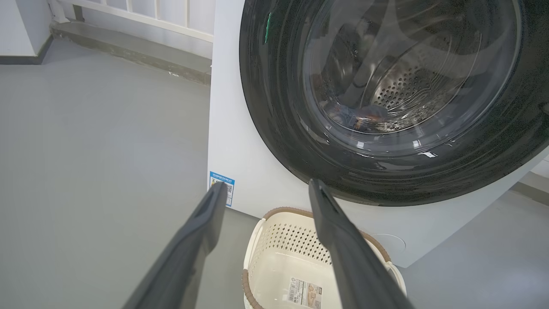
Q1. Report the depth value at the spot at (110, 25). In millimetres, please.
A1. ~1049 millimeters

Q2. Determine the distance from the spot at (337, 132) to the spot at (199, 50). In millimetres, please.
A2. ~939 millimeters

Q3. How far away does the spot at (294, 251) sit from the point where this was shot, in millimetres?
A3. ~478 millimeters

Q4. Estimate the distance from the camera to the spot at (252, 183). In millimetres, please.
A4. ~462 millimeters

